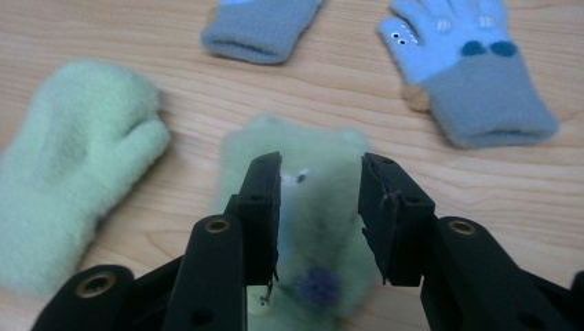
> Please work out how wide the small purple pompom is. (in centimetres)
1.6 cm
> Which sits in front relative to the camera, the fuzzy green fabric at 90,141 or the mitten at 453,47?
The fuzzy green fabric
> How far apart are the small purple pompom at 317,286 and the mitten at 453,47 in real space, point to point, in centimetres?
16.1 cm
